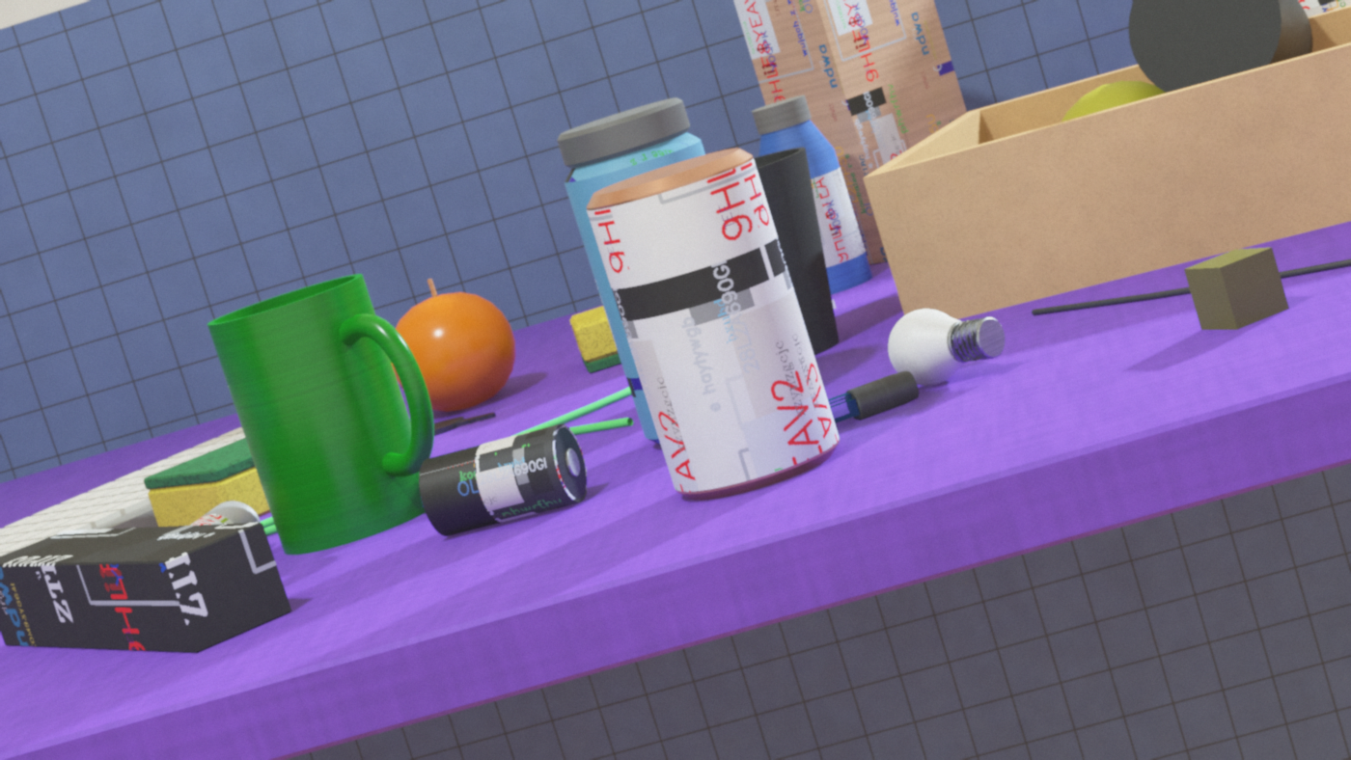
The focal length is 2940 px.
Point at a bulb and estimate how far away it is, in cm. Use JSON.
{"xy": [942, 344], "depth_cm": 118.5}
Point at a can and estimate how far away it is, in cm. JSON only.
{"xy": [713, 325], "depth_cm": 108.6}
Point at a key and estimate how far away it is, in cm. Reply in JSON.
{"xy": [458, 422], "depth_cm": 152.3}
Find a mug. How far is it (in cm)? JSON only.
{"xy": [327, 413], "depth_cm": 126.1}
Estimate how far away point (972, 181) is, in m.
1.34
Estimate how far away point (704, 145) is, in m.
1.86
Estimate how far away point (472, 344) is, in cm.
155.7
